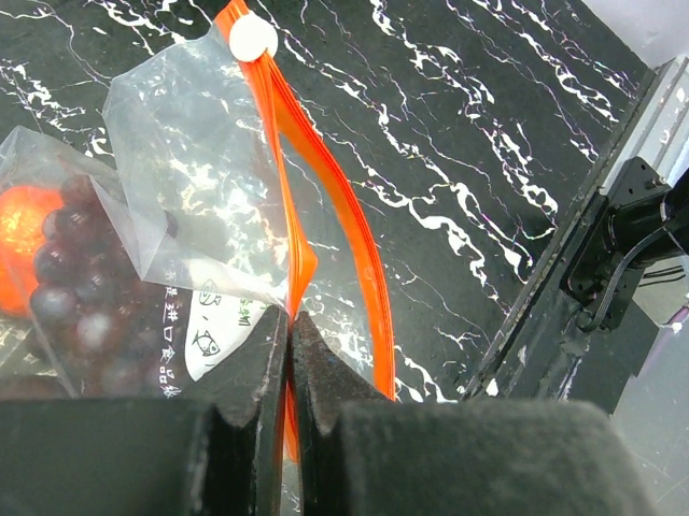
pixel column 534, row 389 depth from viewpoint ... 424mm
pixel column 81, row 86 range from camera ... 328mm
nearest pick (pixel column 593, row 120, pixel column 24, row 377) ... pixel column 24, row 377
